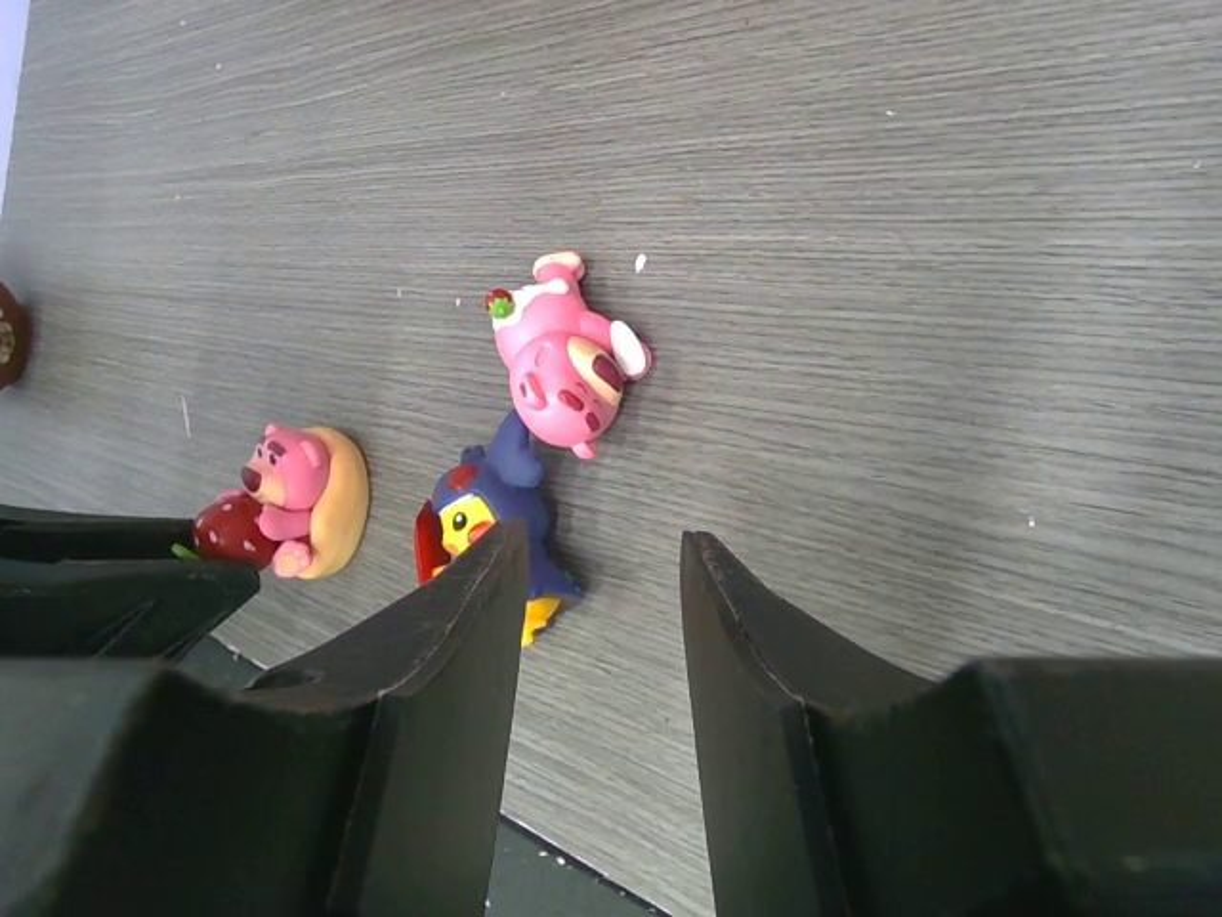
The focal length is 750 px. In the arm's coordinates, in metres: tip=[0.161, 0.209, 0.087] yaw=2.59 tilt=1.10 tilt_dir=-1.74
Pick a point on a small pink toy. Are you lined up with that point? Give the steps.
Small pink toy: at (569, 358)
Spot straight below the gripper: (757, 545)
Gap right in the image: about -0.042 m
Gap up in the image: about 0.053 m
Image right, in the arm's axes = (cos(yaw), sin(yaw)) = (cos(2.59), sin(2.59)) = (-0.852, 0.524)
Image up, in the arm's axes = (-sin(yaw), cos(yaw)) = (-0.524, -0.852)
Move = gap right * image right + gap up * image up = -0.042 * (-0.852, 0.524) + 0.053 * (-0.524, -0.852) = (0.008, -0.067) m
Goal = tip + move = (0.161, 0.209) + (0.008, -0.067) = (0.169, 0.142) m
Length of the move = sqrt(0.008^2 + (-0.067)^2) = 0.067 m
Lined up (within 0.02 m)? 0.067 >= 0.02, so no
